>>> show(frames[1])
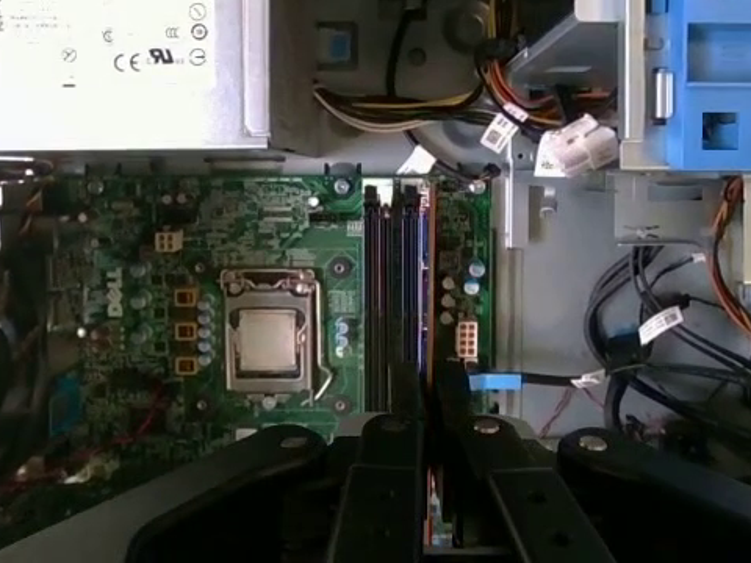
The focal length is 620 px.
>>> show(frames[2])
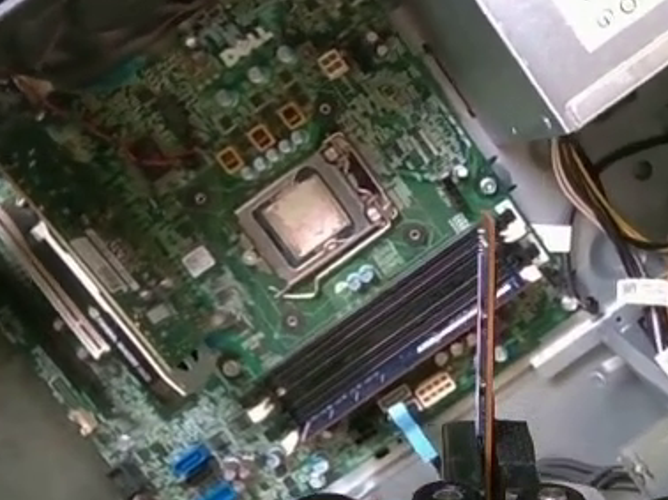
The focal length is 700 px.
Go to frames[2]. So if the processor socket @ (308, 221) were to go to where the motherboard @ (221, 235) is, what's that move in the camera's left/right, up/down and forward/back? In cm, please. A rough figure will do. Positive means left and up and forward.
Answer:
(4, -1, 0)
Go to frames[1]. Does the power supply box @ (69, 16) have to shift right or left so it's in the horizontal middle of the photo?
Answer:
right
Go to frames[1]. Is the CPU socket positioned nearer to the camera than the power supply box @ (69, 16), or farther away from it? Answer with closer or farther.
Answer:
farther
